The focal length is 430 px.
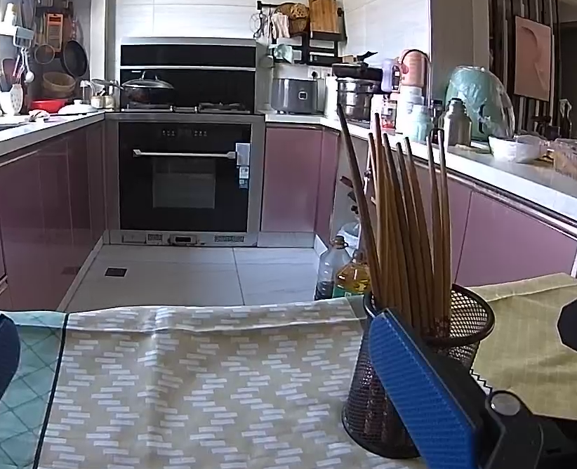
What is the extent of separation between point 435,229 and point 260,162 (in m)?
2.173

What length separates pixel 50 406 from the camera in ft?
0.840

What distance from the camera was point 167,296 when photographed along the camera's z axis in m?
1.915

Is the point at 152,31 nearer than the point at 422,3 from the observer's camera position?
No

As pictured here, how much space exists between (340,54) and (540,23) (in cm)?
218.2

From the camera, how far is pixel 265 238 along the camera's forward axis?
102.55 inches

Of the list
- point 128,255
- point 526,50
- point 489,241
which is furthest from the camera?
point 526,50

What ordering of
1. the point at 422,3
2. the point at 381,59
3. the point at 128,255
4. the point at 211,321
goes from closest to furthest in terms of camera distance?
the point at 211,321 → the point at 422,3 → the point at 381,59 → the point at 128,255

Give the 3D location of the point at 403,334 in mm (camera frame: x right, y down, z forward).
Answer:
(29, 25, 103)

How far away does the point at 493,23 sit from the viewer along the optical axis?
121.47 inches

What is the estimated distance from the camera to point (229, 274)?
222.7 centimetres

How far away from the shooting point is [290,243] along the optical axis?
2.644 metres

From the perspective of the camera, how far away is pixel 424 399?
88 millimetres

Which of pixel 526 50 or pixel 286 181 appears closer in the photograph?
pixel 286 181

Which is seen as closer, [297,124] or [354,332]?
[354,332]

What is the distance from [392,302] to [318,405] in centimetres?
9.5

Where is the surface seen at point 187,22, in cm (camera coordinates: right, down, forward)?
(-63.5, -141.4, 258.7)

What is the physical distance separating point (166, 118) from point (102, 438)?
2.225m

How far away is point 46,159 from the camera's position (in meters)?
1.349

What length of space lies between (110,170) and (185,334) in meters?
2.154

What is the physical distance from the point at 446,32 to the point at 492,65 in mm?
1845

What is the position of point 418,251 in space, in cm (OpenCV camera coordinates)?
(9.4, 1.4, 30.4)

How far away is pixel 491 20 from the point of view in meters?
3.068
